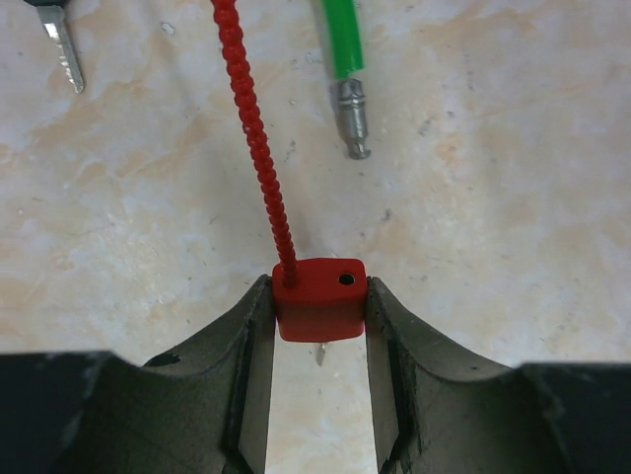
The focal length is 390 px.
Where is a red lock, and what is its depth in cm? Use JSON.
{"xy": [320, 310], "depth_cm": 13.4}
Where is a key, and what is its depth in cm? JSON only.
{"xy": [49, 17], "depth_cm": 14.8}
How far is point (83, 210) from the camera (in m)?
0.170
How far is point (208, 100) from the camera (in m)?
0.163
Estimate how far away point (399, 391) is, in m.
0.078
